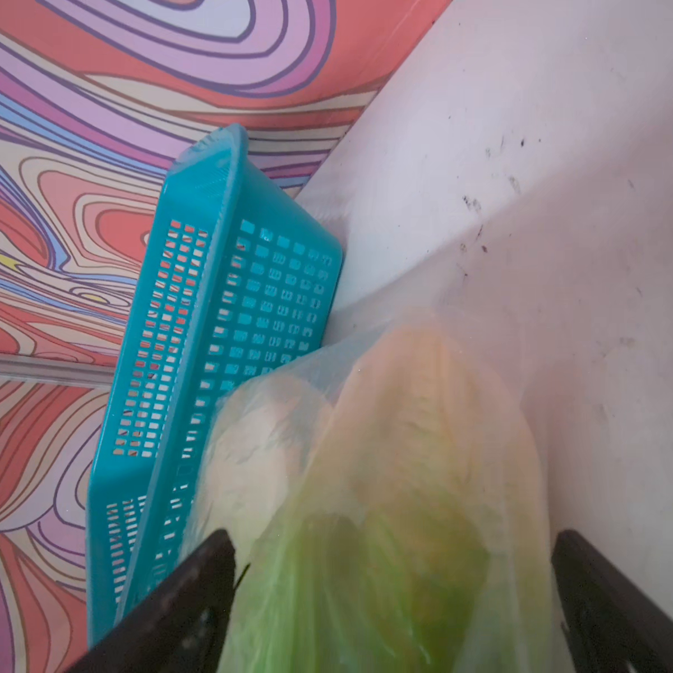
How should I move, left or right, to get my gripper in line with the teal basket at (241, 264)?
left
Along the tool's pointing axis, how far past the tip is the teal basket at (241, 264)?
approximately 6.7 inches
